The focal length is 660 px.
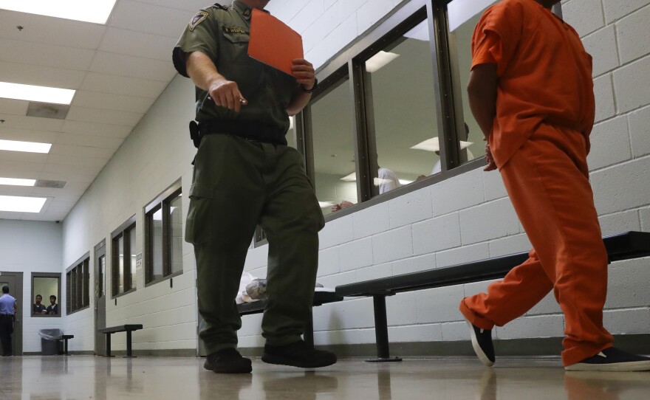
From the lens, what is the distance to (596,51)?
2705 millimetres

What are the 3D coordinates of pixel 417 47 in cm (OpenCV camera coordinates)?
(59, -97, 416)

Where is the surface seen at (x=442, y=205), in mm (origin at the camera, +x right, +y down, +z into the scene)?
(629, 30, 3498)

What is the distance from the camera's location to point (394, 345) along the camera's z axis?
382cm

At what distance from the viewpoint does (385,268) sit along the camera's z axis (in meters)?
3.95

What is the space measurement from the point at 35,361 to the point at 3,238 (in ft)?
30.7

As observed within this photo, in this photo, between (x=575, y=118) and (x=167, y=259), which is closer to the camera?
(x=575, y=118)

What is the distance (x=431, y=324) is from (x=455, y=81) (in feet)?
4.44

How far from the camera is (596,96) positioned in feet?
8.86

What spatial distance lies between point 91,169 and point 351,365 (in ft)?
31.7

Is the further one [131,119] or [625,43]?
[131,119]

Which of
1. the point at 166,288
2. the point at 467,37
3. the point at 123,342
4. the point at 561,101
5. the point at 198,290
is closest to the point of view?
the point at 561,101

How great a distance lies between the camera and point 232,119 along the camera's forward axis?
2283 millimetres

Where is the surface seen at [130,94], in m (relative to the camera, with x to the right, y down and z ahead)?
(-2.45, -1.33, 8.25)

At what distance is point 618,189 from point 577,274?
3.29ft

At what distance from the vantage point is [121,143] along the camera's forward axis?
10.3m

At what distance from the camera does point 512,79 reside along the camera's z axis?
197cm

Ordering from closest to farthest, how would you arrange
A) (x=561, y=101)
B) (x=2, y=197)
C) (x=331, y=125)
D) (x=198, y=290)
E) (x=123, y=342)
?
(x=561, y=101) → (x=198, y=290) → (x=331, y=125) → (x=123, y=342) → (x=2, y=197)

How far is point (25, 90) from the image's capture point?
7863 mm

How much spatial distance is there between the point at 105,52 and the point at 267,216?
17.8 ft

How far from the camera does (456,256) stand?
338cm

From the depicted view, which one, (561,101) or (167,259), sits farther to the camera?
(167,259)

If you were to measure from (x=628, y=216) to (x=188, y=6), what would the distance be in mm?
4806
